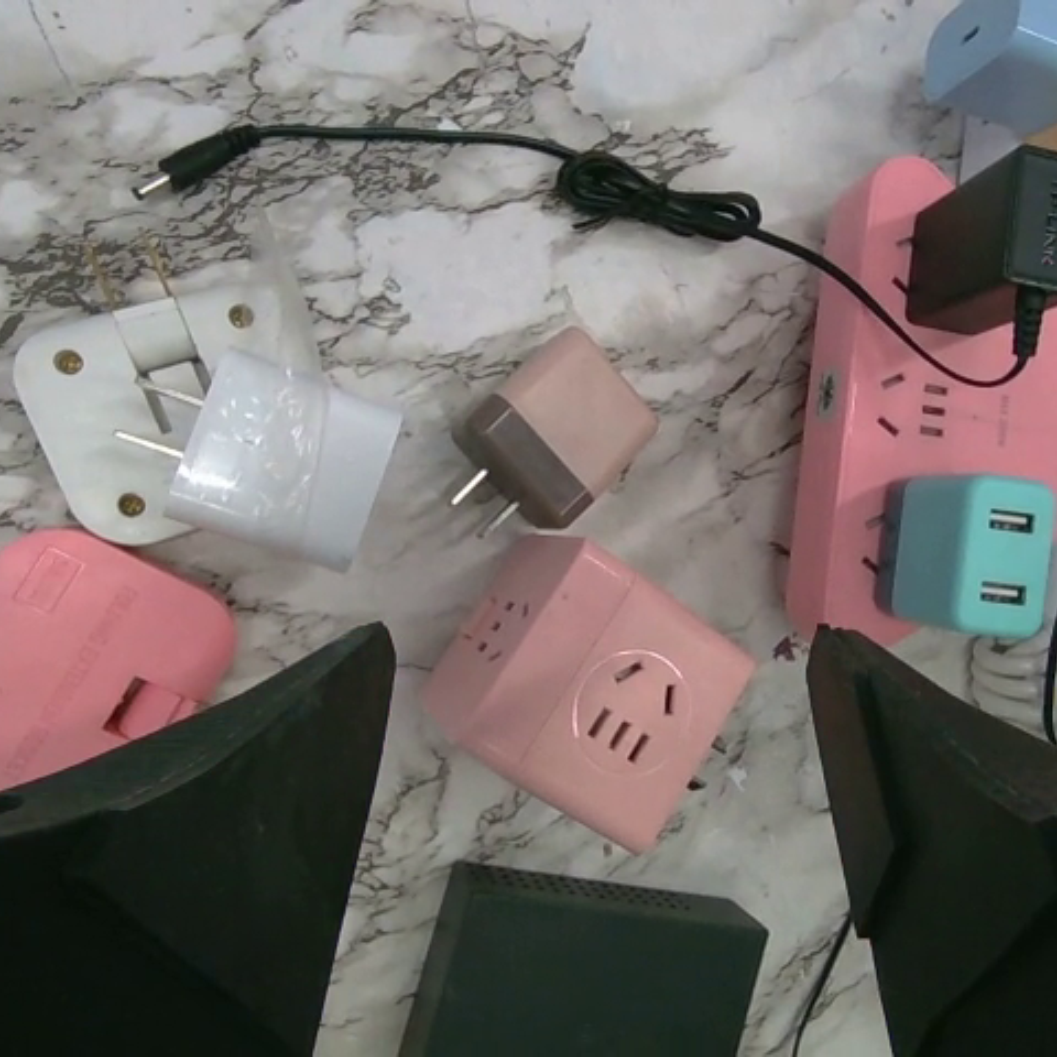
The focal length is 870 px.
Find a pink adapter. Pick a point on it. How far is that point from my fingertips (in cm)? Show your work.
Where the fingertips would meet: pixel (606, 649), depth ≈ 14.9 cm
Pink adapter: pixel (582, 683), depth ≈ 20.9 cm
Forward = object depth − fingertip depth = 20.9 − 14.9 = 6.0 cm
Right of the fingertips ≈ -0.9 cm
Down from the fingertips ≈ 1.6 cm
Distance = √(forward² + right² + down²) = √(6.0² + (-0.9)² + 1.6²) = 6.3 cm
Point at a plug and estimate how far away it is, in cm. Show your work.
Position in the image: (970, 540)
Opposite edges: (885, 542), (1049, 563)
Size in pixels = √((1049 − 885)² + (563 − 542)²) = 165 px
Actual size ≈ 4.3 cm
Depth = focal length × actual size ÷ size in pixels = 870 × 4.3 ÷ 165 = 22.7 cm
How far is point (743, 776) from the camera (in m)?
0.296
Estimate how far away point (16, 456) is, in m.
0.212
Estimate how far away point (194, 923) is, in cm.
8.4
